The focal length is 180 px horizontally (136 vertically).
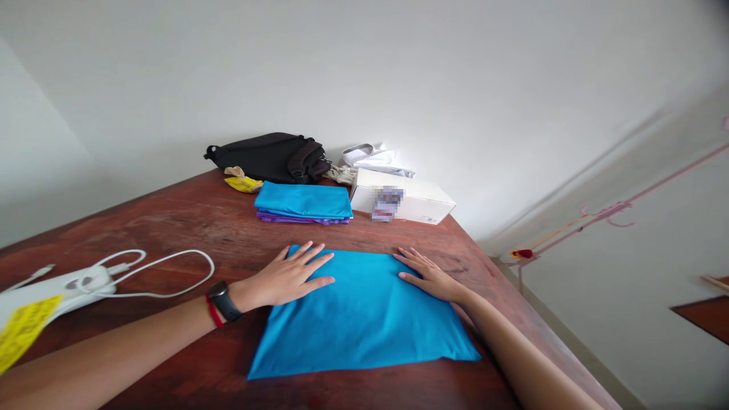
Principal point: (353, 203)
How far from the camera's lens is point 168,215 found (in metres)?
0.433

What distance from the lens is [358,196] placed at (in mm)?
583

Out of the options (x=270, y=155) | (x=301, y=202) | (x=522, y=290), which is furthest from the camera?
(x=522, y=290)

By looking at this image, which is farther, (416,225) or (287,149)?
(287,149)

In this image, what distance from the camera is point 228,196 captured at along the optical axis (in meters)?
0.549

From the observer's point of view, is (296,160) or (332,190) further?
(296,160)

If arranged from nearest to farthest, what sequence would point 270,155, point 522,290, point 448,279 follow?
point 448,279
point 270,155
point 522,290

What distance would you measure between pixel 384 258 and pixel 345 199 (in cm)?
23.7

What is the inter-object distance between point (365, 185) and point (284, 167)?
0.337 m

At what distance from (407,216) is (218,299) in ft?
1.742

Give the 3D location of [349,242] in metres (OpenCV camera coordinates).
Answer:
(-0.011, 0.139, 0.467)

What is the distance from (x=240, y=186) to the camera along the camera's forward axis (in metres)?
0.570

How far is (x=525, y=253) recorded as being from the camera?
1.215 metres

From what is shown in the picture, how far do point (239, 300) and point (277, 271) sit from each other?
71mm

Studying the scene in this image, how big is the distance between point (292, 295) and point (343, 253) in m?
0.155

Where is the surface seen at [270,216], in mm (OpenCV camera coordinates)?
(-206, 44, 437)

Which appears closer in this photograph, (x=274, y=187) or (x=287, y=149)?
(x=274, y=187)

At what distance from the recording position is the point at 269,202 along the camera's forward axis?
41.9 centimetres

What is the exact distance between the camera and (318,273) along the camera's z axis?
344 millimetres

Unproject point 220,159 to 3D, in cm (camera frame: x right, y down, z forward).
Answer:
(-48.2, -20.9, 63.9)

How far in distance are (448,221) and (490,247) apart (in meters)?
1.219

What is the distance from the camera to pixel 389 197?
54.7cm

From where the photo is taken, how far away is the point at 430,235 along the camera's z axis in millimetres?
578
